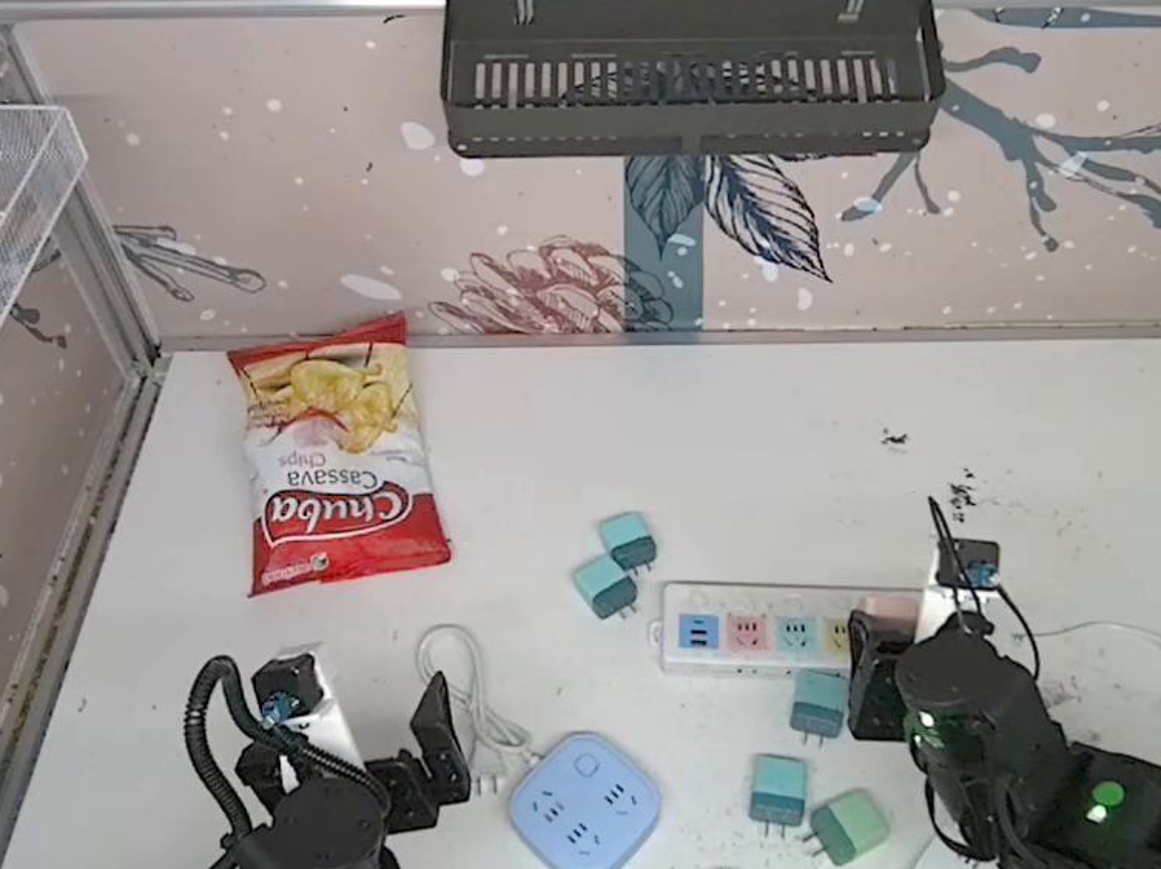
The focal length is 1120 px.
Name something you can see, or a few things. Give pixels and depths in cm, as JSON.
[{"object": "white strip power cable", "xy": [1038, 538], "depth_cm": 106.8}, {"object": "red white cassava chips bag", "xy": [341, 486], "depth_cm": 106.1}]
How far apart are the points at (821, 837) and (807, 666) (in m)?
0.141
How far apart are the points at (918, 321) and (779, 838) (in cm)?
63.9
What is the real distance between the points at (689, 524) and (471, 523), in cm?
20.9
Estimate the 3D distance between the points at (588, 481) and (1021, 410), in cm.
46.1
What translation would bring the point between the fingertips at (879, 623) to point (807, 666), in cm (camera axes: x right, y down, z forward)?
-3.1, 5.9, 13.1
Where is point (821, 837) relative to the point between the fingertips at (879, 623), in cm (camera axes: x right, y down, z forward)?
-3.3, 17.6, 5.3
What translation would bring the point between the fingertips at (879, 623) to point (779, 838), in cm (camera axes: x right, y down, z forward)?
-6.5, 17.8, 5.5
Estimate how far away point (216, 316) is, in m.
1.261
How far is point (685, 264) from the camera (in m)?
1.215
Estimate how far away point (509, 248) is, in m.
1.196
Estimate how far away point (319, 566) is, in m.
1.028
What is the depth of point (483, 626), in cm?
100.1
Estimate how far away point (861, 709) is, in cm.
72.4
